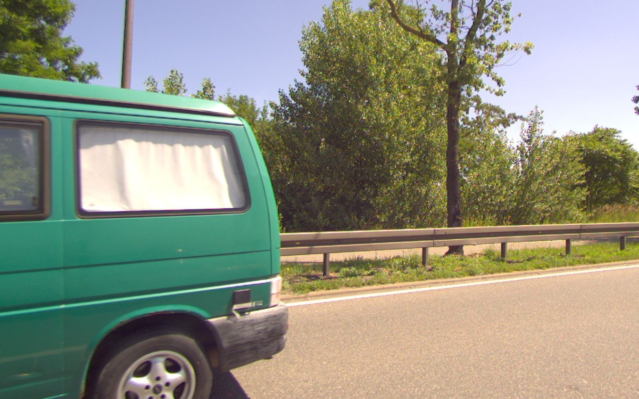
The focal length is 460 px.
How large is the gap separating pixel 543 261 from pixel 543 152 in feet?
47.1

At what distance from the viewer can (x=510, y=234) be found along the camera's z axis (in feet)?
28.7

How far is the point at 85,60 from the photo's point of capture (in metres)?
17.0

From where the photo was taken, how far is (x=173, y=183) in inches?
107

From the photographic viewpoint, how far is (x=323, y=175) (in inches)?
129

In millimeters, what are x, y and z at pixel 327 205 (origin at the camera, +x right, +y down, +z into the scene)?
(64, 38, 3226)

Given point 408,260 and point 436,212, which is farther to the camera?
point 436,212

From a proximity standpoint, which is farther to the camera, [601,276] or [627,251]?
[627,251]

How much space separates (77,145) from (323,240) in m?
1.57

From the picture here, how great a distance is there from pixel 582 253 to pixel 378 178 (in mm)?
6704

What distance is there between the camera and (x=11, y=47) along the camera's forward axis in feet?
49.8

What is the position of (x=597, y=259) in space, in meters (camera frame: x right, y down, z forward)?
(5.56, 1.16, 9.04)

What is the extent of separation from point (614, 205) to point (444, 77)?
17.4 meters

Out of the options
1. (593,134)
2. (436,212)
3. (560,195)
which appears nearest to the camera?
(436,212)

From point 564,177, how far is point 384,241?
17.4 meters

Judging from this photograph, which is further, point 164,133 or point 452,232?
point 452,232

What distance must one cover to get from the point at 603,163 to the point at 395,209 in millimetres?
19116

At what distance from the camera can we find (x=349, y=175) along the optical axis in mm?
15294

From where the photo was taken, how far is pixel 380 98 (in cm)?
1217

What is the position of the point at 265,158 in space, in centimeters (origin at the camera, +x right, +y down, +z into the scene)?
(-36, -27, 315)

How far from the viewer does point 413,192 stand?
14.4 metres

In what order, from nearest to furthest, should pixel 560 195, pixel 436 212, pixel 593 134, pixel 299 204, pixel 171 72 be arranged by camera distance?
1. pixel 299 204
2. pixel 171 72
3. pixel 436 212
4. pixel 560 195
5. pixel 593 134

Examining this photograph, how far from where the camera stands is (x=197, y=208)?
9.09ft
